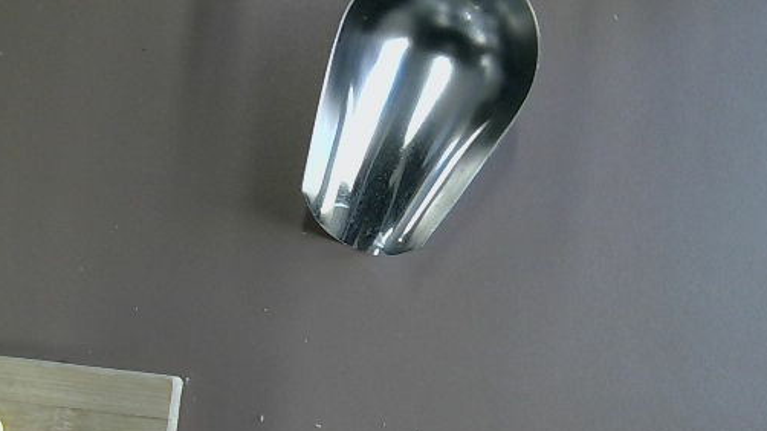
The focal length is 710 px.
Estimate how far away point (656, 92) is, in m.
0.37
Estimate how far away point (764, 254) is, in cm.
36.1
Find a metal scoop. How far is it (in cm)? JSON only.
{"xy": [434, 55], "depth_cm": 34.9}
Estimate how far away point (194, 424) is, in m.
0.36
